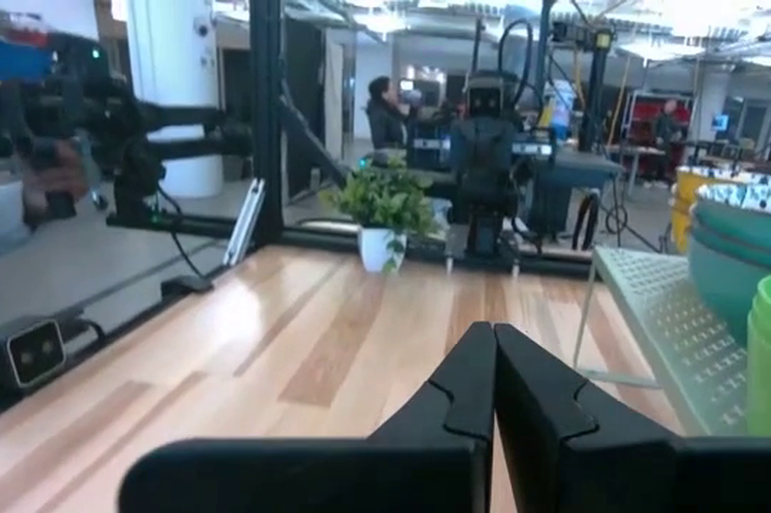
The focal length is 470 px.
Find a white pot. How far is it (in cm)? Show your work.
Location: (377, 237)
Opposite edges: (383, 228), (383, 270)
Size in the image = 270 - 228 = 42 px
Physical size: about 6.3 cm
Distance = focal length * physical size / size in the image = 470 * 6.3 / 42 = 70.5 cm
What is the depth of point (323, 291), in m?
0.619
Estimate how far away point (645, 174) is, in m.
4.370
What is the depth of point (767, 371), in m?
0.154
